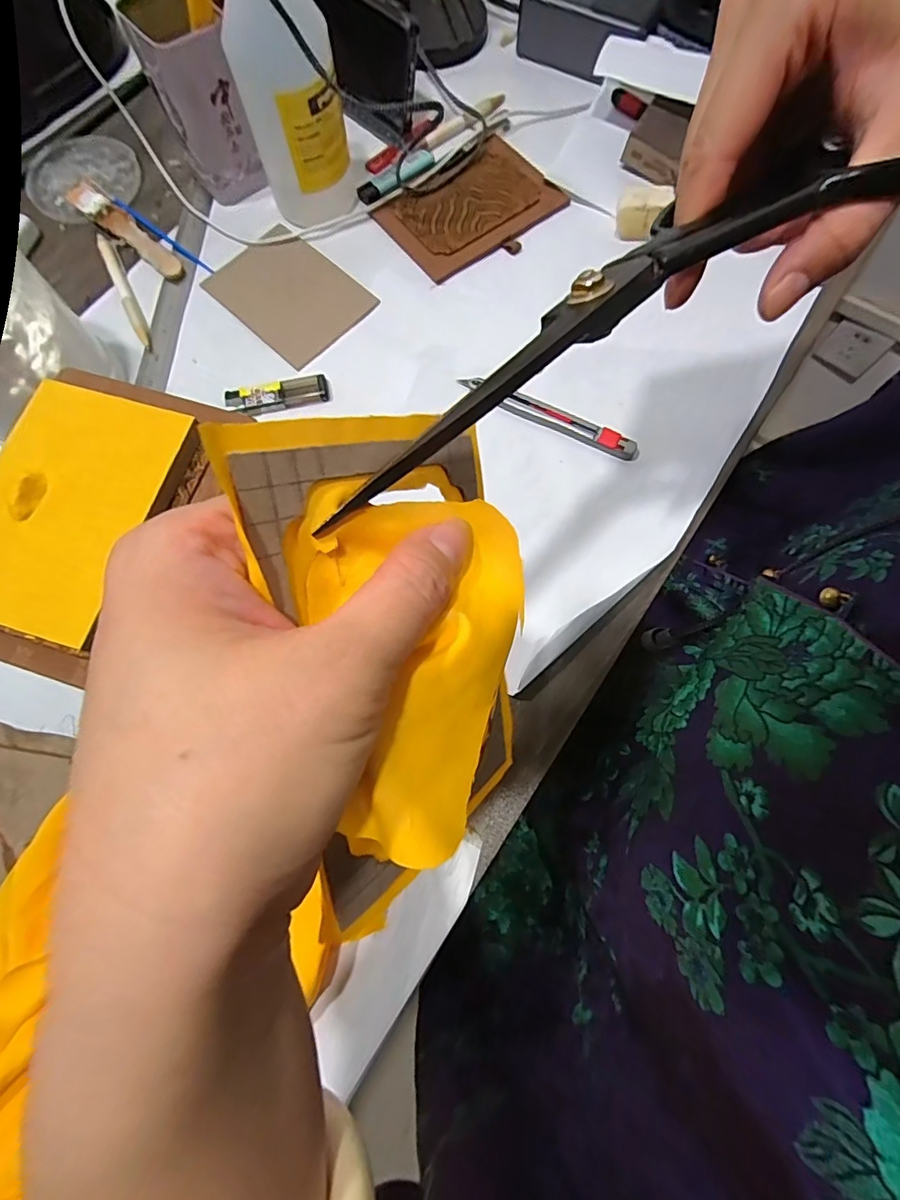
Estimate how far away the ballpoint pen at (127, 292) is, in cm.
45.1
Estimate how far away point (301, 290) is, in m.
0.44
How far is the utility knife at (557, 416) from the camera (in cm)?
40.1
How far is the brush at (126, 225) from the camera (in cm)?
45.9
